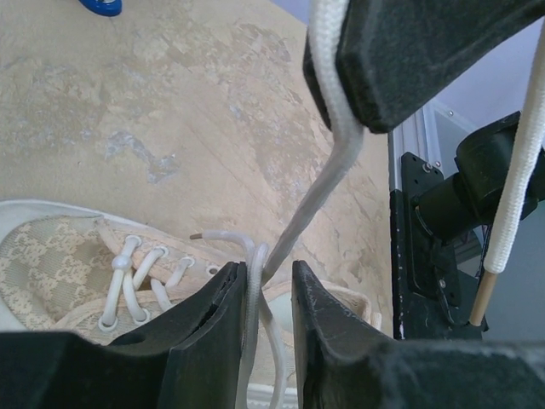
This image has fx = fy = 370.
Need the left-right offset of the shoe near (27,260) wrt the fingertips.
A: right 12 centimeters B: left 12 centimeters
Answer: B: left 12 centimeters
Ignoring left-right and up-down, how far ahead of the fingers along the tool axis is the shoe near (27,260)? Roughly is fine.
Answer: 2 centimeters
